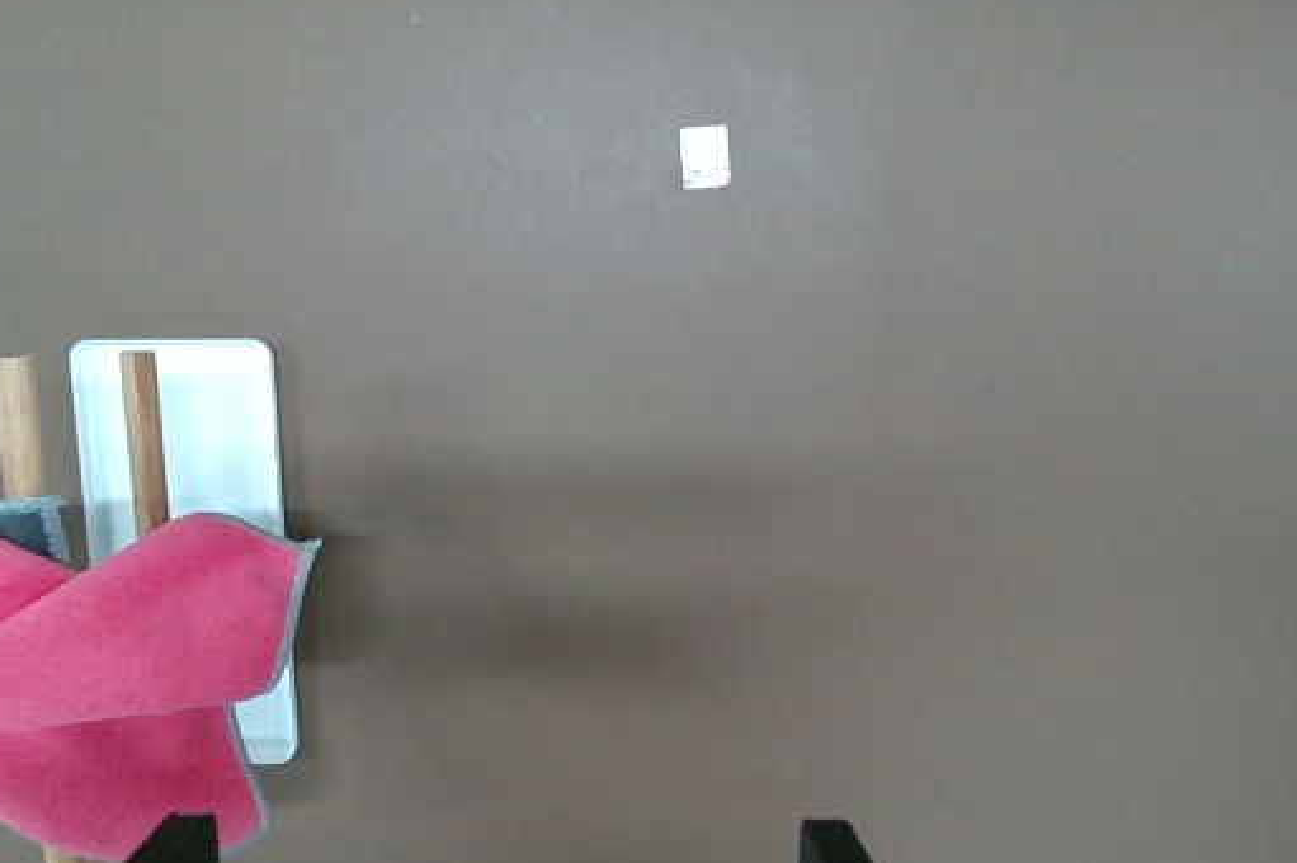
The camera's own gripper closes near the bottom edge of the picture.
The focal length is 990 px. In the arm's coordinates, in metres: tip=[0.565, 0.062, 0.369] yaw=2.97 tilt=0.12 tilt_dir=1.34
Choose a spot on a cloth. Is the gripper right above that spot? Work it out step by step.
Cloth: at (39, 684)
Spot straight below the gripper: (561, 434)
Error right in the picture ≈ -0.206 m
Error up in the picture ≈ -0.066 m
Picture right, in the arm's axes = (cos(yaw), sin(yaw)) = (cos(2.97), sin(2.97)) = (-0.985, 0.171)
Picture up, in the arm's axes = (-sin(yaw), cos(yaw)) = (-0.171, -0.985)
Move = error right × picture right + error up × picture up = -0.206 × (-0.985, 0.171) + (-0.066) × (-0.171, -0.985) = (0.214, 0.030) m
Target = tip + move = (0.565, 0.062) + (0.214, 0.030) = (0.779, 0.092) m
Length of the move = √(0.214² + 0.030²) = 0.216 m
Lined up (within 0.02 m)? 0.216 ≥ 0.02, so no
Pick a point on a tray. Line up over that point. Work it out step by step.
Tray: at (211, 417)
Spot straight below the gripper: (561, 434)
Error right in the picture ≈ -0.186 m
Error up in the picture ≈ 0.014 m
Picture right, in the arm's axes = (cos(yaw), sin(yaw)) = (cos(2.97), sin(2.97)) = (-0.985, 0.171)
Picture up, in the arm's axes = (-sin(yaw), cos(yaw)) = (-0.171, -0.985)
Move = error right × picture right + error up × picture up = -0.186 × (-0.985, 0.171) + 0.014 × (-0.171, -0.985) = (0.181, -0.046) m
Target = tip + move = (0.565, 0.062) + (0.181, -0.046) = (0.746, 0.016) m
Length of the move = √(0.181² + (-0.046)²) = 0.187 m
Lined up before the move (within 0.02 m)? 0.187 ≥ 0.02, so no
